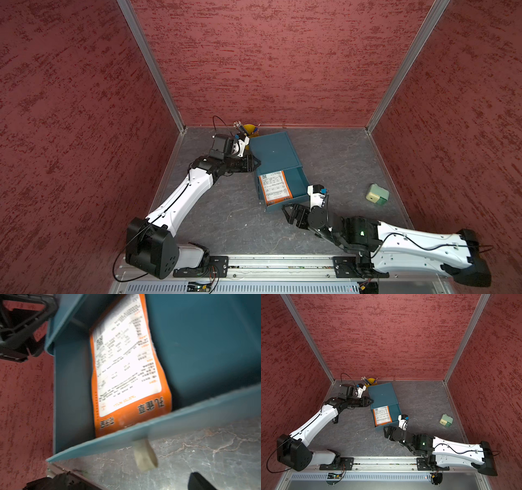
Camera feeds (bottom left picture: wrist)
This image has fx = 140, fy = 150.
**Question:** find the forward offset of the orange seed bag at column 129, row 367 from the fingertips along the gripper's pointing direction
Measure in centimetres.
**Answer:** 9.6

